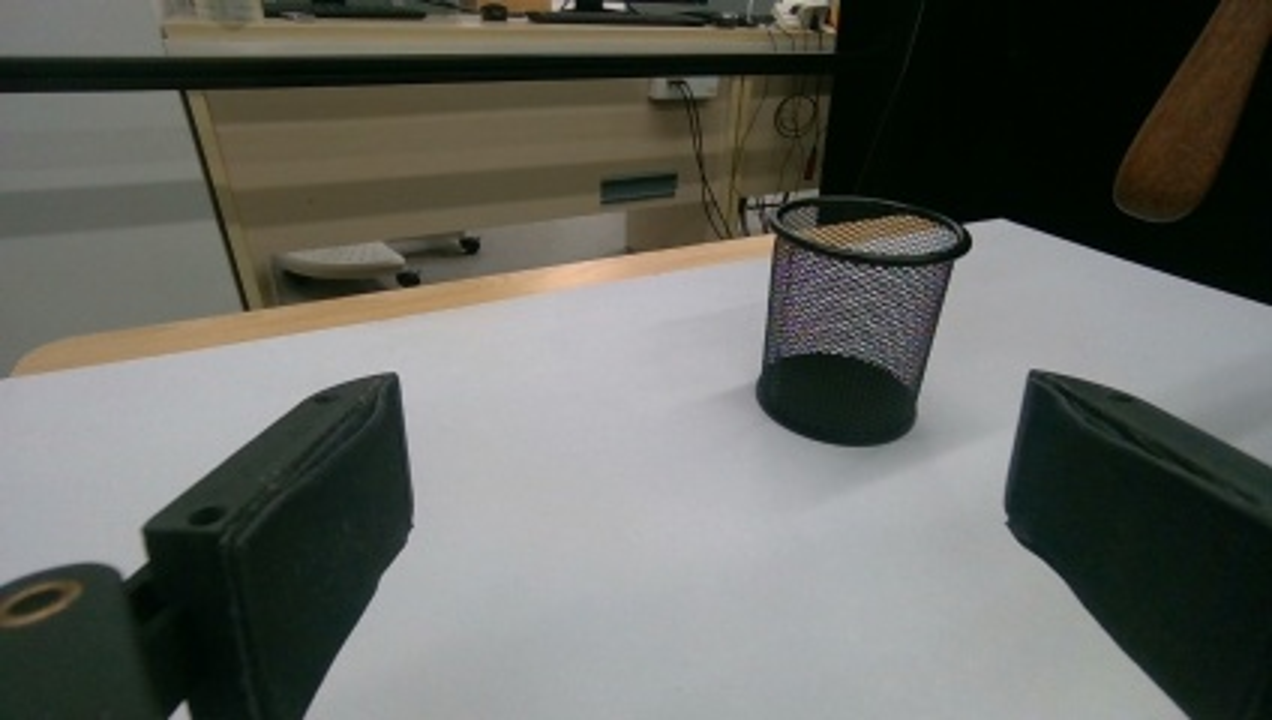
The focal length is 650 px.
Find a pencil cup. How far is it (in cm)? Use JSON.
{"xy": [862, 316], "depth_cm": 28.3}
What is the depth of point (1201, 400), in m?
0.36
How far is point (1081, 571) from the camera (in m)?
0.08
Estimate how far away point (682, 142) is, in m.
1.60
